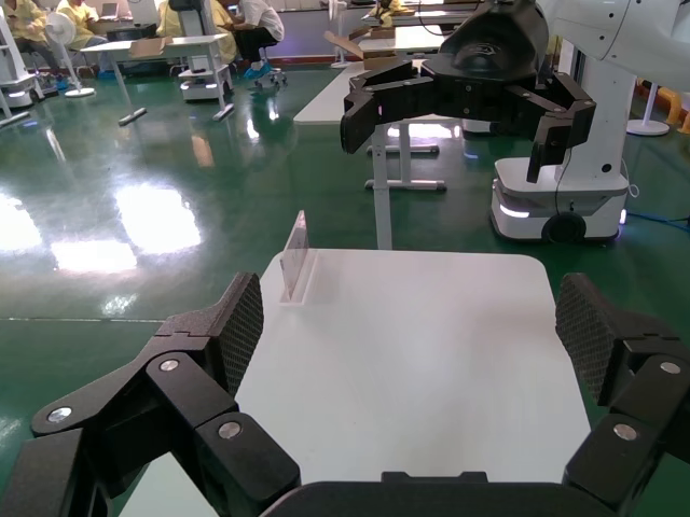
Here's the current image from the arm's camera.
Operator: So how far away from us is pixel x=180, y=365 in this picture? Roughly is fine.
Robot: 11 cm
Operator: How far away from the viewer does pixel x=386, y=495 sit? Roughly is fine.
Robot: 7 cm
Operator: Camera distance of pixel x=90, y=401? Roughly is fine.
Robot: 10 cm
